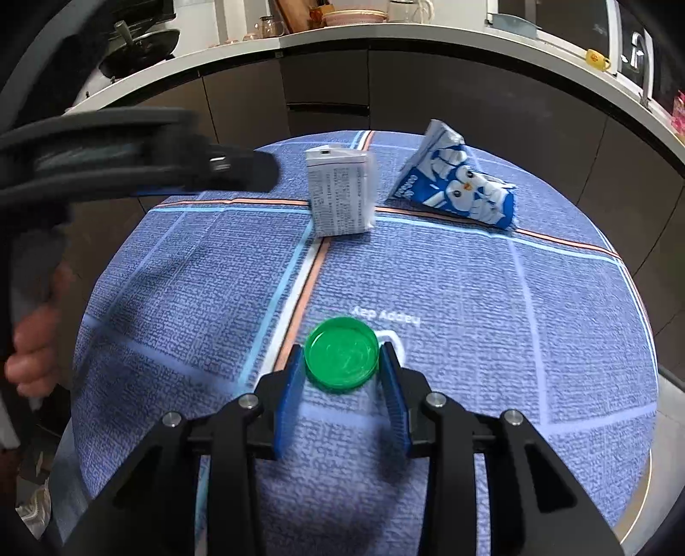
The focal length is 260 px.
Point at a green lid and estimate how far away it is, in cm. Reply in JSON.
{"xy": [341, 359], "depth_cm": 12.7}
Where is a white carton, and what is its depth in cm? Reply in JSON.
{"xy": [341, 192], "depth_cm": 15.9}
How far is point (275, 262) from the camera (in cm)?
18.3
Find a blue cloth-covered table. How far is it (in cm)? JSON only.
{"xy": [535, 342], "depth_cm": 12.7}
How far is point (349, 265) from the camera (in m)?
0.177
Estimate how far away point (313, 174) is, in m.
0.153
